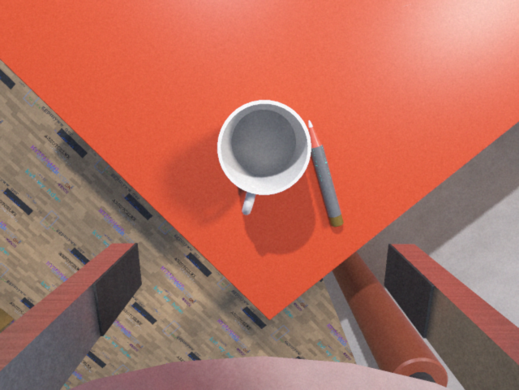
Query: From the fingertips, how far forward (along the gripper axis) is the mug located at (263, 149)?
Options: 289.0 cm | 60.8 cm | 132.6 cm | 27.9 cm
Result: 27.9 cm
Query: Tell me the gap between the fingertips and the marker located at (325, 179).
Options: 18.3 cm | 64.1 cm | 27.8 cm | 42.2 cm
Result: 27.8 cm
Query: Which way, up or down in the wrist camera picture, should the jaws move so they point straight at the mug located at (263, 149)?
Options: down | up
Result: up
